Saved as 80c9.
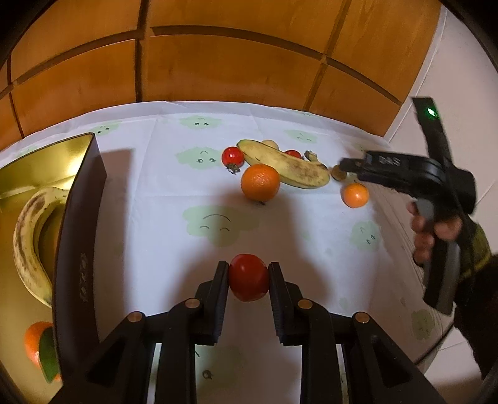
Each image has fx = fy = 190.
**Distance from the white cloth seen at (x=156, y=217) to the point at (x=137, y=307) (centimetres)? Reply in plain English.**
The white cloth seen at (x=156, y=217) lies at a distance from the point at (x=137, y=307) of about 8.1 cm.

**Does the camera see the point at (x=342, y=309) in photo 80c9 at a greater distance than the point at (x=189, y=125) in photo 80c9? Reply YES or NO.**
NO.

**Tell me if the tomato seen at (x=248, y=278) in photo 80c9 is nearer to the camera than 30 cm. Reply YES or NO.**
YES.

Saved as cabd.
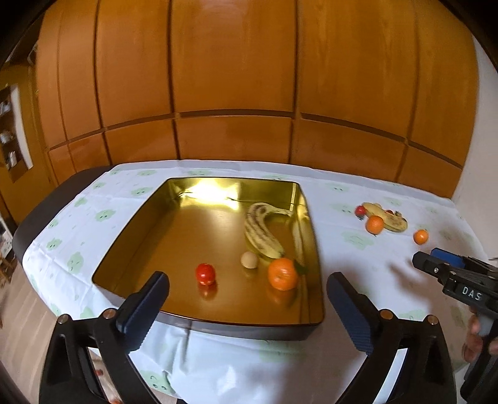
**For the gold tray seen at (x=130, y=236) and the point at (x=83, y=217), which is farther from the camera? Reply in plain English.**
Comparing how far the gold tray seen at (x=130, y=236) and the point at (x=83, y=217) are from the camera, the farther is the point at (x=83, y=217).

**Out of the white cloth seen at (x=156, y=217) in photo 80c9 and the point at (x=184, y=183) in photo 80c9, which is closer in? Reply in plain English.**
Of the point at (x=184, y=183) in photo 80c9 and the white cloth seen at (x=156, y=217) in photo 80c9, the one nearer the lens is the white cloth seen at (x=156, y=217) in photo 80c9.

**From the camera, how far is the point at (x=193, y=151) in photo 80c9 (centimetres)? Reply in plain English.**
The depth of the point at (x=193, y=151) in photo 80c9 is 22.6 cm.

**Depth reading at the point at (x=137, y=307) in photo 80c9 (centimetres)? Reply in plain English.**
The estimated depth of the point at (x=137, y=307) in photo 80c9 from the camera is 11.1 cm.

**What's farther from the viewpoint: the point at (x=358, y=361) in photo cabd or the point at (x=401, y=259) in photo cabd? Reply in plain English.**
Of the two, the point at (x=358, y=361) in photo cabd and the point at (x=401, y=259) in photo cabd, the farther is the point at (x=401, y=259) in photo cabd.

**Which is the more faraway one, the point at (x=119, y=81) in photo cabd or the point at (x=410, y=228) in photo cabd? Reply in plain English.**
Of the point at (x=119, y=81) in photo cabd and the point at (x=410, y=228) in photo cabd, the one sitting further away is the point at (x=119, y=81) in photo cabd.

